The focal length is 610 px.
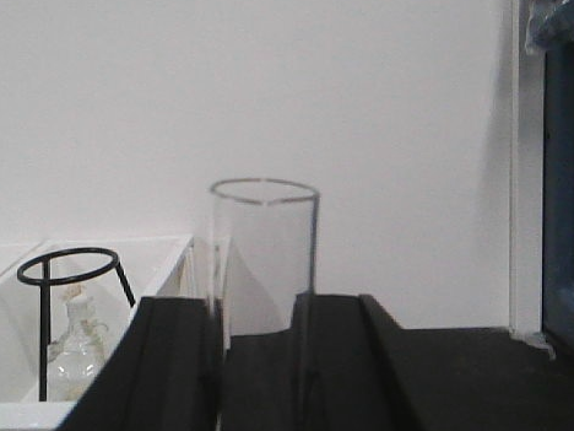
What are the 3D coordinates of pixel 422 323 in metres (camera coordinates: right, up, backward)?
(0.137, -0.109, -0.637)

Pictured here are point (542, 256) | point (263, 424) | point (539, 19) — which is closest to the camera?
point (263, 424)

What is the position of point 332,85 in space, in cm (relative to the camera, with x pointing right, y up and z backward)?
(4.4, 12.4, -57.9)

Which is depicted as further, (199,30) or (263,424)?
(199,30)

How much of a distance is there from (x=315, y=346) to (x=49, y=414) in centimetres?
37.3

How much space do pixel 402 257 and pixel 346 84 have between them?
181 mm

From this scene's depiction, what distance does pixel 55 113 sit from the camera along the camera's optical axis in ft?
1.95

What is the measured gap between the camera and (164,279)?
0.50m

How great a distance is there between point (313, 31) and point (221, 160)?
0.501 feet

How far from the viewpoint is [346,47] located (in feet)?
1.87

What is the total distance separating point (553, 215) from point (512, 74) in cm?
13.5

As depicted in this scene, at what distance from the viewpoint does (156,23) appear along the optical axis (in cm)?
56.9

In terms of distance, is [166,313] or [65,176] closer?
[166,313]

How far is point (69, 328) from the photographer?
0.51 m

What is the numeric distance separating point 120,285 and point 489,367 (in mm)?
330

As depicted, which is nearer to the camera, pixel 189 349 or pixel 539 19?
pixel 189 349

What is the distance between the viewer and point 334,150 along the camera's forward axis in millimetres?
595

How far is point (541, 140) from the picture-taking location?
0.57 metres

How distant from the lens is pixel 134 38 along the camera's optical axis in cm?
57.3

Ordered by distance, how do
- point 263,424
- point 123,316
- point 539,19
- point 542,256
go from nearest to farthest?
point 263,424 < point 539,19 < point 123,316 < point 542,256

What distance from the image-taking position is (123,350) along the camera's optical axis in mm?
97

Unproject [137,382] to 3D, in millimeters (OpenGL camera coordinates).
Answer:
(-22, -24, -89)

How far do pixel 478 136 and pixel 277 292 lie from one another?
0.52m
